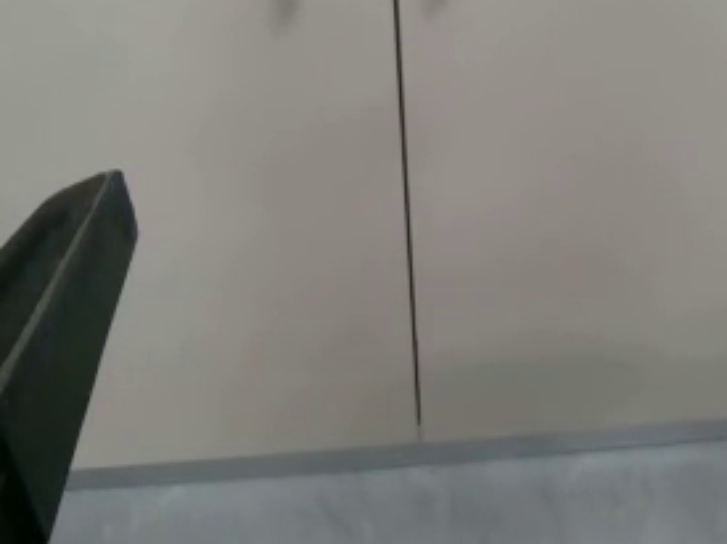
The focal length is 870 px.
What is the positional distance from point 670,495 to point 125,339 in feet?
1.667

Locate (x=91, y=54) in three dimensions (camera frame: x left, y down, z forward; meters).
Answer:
(0.147, -0.117, 0.457)

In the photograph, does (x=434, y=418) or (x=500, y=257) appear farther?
(x=434, y=418)

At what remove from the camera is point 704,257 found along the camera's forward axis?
23.13 inches

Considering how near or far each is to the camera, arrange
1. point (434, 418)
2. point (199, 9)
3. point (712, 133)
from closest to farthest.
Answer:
point (199, 9) < point (712, 133) < point (434, 418)

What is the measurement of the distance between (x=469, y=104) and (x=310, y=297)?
182mm

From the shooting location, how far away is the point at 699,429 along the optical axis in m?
0.810

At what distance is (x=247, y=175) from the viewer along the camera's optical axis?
51.9 cm

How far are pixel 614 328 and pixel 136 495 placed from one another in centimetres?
46.7

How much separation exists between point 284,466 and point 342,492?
0.197ft

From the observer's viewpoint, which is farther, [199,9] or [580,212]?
[580,212]

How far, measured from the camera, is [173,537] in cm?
77.3

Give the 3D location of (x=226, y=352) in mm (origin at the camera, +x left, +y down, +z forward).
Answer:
(100, 59, 627)

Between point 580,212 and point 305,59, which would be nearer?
point 305,59

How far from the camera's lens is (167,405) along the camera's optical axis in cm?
66.4

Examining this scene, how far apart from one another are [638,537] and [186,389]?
41.8 cm

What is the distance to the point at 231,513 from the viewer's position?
787 mm

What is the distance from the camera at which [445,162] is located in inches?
20.49

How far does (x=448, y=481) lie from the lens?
80.6cm

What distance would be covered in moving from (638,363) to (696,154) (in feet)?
0.662

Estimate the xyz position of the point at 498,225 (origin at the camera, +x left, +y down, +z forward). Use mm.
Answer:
(-89, -30, 558)

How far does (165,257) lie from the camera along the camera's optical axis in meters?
0.559

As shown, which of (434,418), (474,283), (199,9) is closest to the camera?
(199,9)
